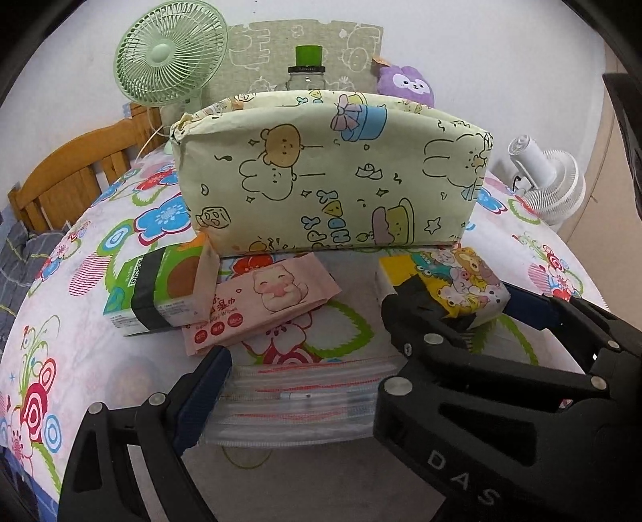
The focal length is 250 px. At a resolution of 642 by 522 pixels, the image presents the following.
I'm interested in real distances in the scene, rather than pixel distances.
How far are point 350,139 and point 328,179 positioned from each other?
26mm

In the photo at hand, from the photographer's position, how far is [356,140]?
0.113 metres

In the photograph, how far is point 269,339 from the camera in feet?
0.417

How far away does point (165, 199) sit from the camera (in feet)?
0.778

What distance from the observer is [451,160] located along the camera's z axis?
12.4 cm

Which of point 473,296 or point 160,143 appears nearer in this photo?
point 473,296

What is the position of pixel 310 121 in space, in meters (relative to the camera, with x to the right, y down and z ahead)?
(-0.006, -0.076, 0.101)

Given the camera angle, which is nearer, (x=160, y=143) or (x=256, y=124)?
(x=256, y=124)

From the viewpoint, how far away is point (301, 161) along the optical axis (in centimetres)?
11.9

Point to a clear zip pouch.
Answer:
(297, 398)

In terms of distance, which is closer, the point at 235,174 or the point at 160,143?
the point at 235,174

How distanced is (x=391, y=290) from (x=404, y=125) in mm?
89

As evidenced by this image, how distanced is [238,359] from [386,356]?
77 millimetres

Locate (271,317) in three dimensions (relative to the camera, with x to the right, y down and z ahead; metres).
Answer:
(-0.027, 0.019, 0.124)

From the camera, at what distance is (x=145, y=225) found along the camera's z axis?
0.662 feet

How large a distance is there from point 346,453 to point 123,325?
14.0cm

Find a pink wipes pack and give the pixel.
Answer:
[261,301]

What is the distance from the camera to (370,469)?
8.3 centimetres

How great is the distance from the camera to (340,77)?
0.446 m
